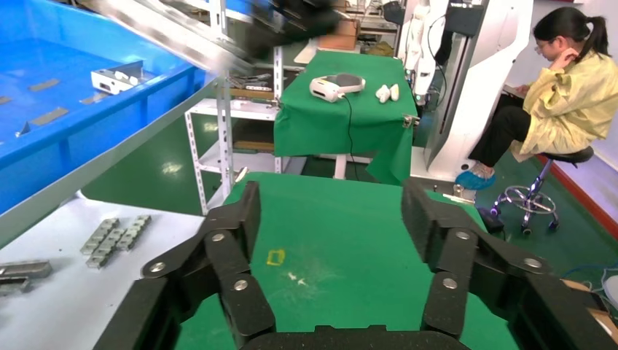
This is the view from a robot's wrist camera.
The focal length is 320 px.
If I'm looking through this camera, how far away is the spot at pixel x=570, y=92 in m? Answer: 1.43 metres
Along the viewing direction, how far away is the spot at pixel x=564, y=102 in m? Answer: 1.45 metres
Please tell me the depth of the spot at pixel x=588, y=97 as seen from the camera. In m, please. Answer: 1.44 metres
So how far away from us is the spot at pixel x=546, y=132 in this picture in m? Answer: 1.53 metres
For this image, determine the depth of the spot at pixel x=562, y=107. In m, please. Answer: 1.47 metres
